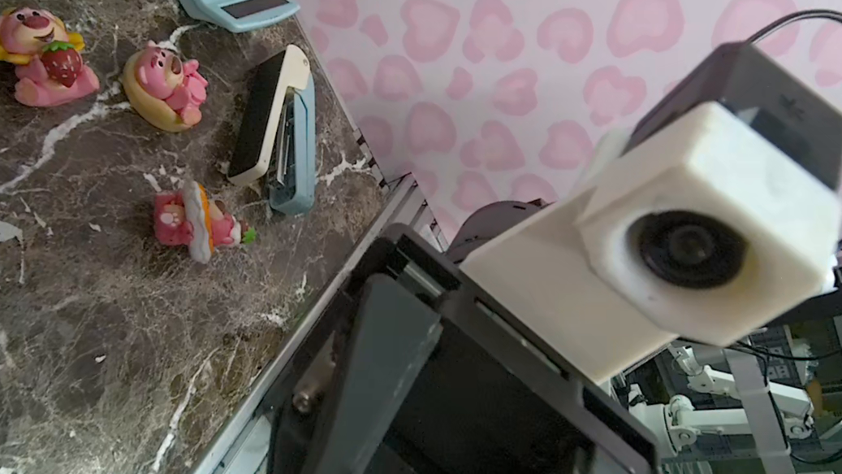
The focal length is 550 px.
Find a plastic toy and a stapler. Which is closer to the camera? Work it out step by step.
Plastic toy: at (28, 39), depth ≈ 32.6 cm
Stapler: at (278, 141), depth ≈ 50.3 cm
Comparison: 32.6 < 50.3
Closer: plastic toy
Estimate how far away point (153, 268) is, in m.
0.39
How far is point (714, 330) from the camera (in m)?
0.12
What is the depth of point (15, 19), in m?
0.33
